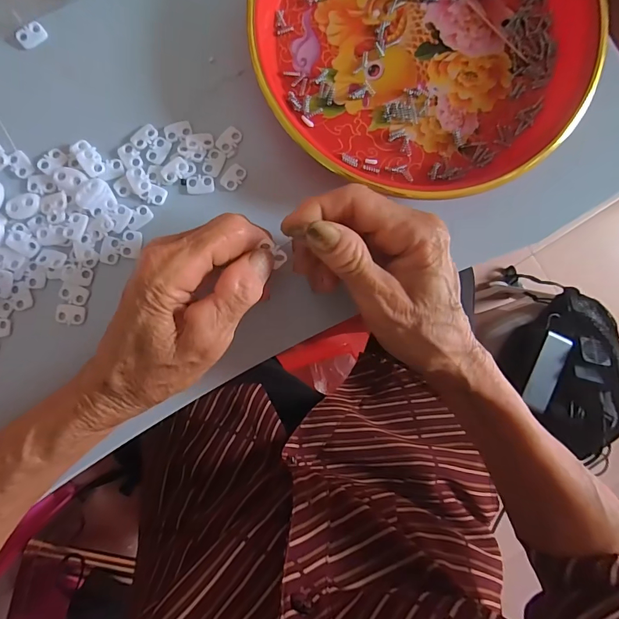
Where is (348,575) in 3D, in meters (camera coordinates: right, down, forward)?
(0.027, 0.182, 0.283)

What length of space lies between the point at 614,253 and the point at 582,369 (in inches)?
26.64

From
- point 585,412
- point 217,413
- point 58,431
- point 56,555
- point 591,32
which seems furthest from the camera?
point 56,555

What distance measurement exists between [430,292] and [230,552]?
0.23m

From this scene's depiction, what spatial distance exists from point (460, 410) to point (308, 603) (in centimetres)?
14.9

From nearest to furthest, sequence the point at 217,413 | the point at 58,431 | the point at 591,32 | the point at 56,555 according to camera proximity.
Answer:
the point at 58,431 → the point at 591,32 → the point at 217,413 → the point at 56,555

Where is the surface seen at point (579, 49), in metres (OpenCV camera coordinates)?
(0.176, -0.170, 0.244)

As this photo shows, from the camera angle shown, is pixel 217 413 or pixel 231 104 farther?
pixel 217 413

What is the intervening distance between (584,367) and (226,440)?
574 mm

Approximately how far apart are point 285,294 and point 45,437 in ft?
0.50

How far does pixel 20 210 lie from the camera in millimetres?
237

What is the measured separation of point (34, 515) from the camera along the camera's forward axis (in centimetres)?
82.2

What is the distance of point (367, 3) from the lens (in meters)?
0.25

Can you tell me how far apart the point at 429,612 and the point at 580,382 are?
0.55m

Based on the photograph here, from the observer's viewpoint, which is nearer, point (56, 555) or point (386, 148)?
point (386, 148)

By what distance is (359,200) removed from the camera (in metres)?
0.19

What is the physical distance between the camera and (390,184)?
254mm

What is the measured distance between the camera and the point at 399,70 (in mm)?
253

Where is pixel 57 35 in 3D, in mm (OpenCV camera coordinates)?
(-172, -187, 241)

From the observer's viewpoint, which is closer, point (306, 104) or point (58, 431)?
point (58, 431)

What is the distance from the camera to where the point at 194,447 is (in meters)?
0.40

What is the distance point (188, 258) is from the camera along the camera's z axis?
0.18 m

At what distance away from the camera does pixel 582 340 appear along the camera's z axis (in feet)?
2.12
